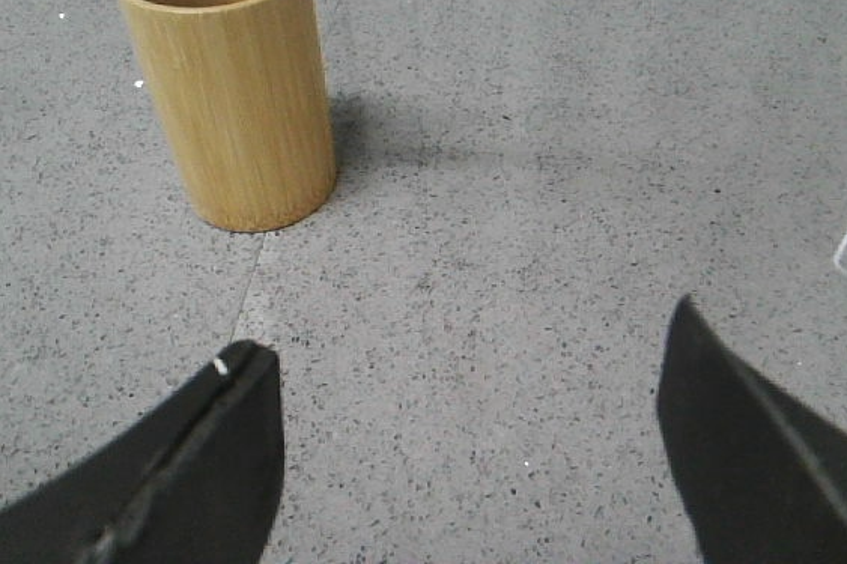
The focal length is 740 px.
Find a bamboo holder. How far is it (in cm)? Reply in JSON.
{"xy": [230, 59], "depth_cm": 30.7}
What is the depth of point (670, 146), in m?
0.427
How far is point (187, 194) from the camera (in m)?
0.402
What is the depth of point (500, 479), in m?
0.291
